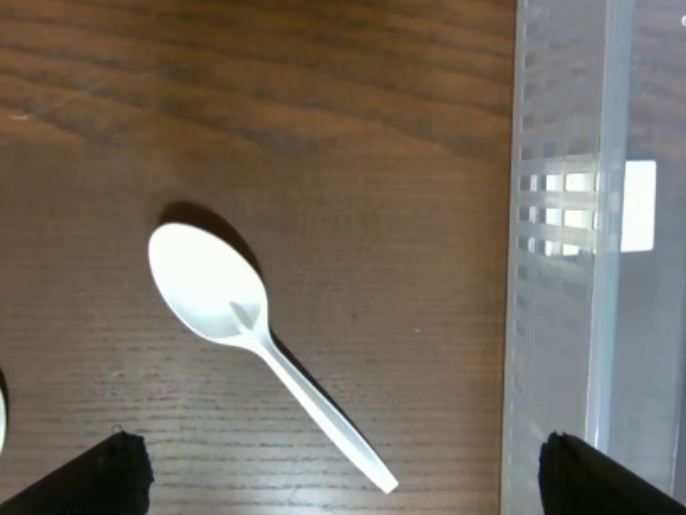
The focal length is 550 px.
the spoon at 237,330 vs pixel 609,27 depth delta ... 6cm
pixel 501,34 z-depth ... 26cm
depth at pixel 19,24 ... 22cm
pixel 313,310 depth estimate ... 26cm
